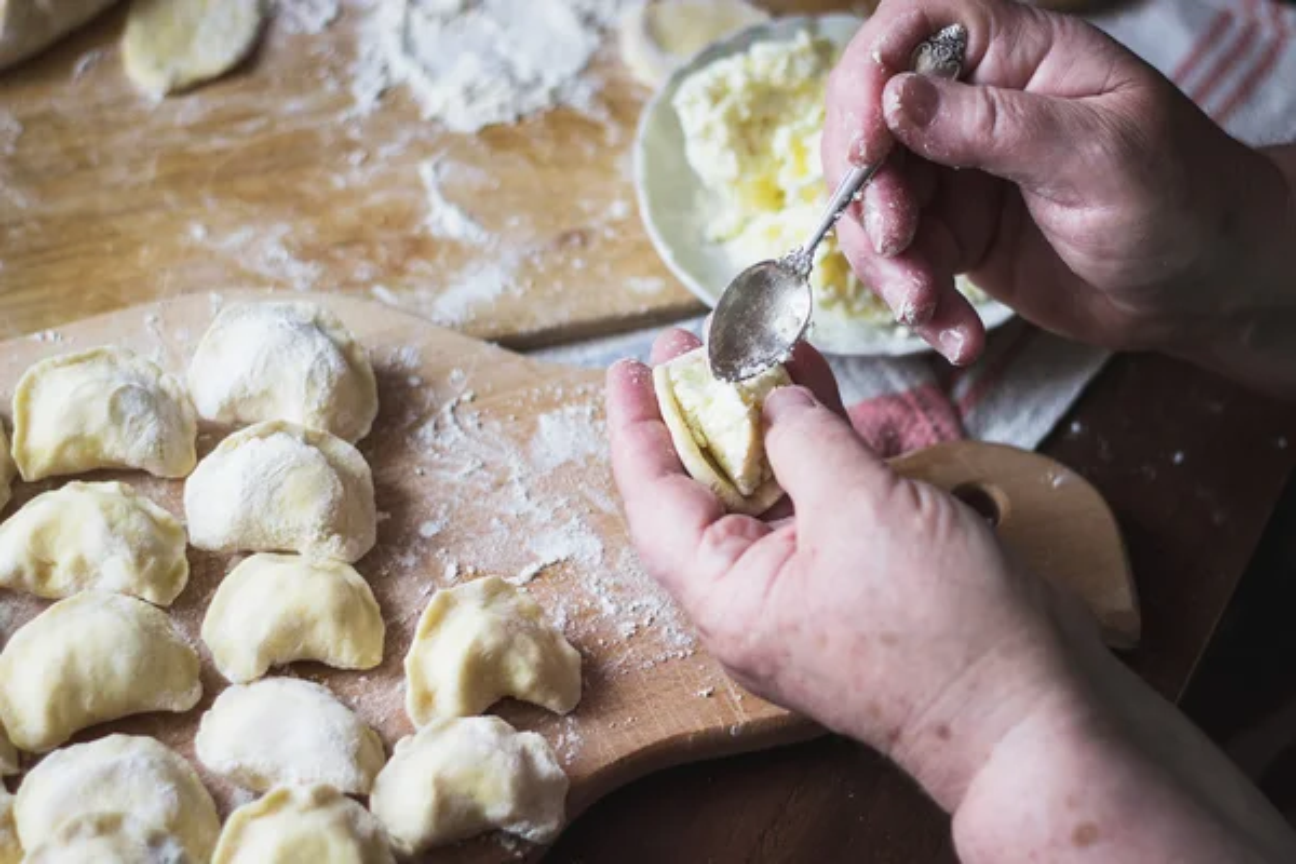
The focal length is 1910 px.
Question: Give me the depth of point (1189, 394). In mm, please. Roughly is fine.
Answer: Roughly 652 mm.

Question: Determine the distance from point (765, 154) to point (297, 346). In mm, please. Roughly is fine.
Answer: Roughly 194 mm.

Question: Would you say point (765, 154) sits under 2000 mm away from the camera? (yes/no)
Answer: Yes.

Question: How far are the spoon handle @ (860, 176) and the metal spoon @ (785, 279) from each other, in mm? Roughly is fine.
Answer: Roughly 37 mm.

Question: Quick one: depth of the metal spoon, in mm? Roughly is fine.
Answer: Roughly 558 mm.

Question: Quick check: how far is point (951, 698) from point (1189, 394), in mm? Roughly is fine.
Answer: Roughly 241 mm.

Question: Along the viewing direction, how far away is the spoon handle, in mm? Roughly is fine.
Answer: Roughly 549 mm.

